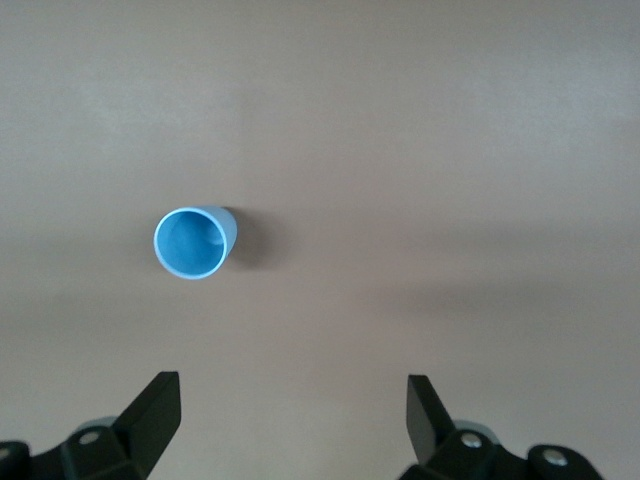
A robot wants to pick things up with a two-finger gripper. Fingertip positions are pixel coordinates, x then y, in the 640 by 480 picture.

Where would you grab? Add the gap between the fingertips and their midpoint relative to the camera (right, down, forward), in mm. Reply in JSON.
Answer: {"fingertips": [[175, 206], [221, 271]], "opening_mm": 90, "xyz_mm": [-142, -2, 444]}

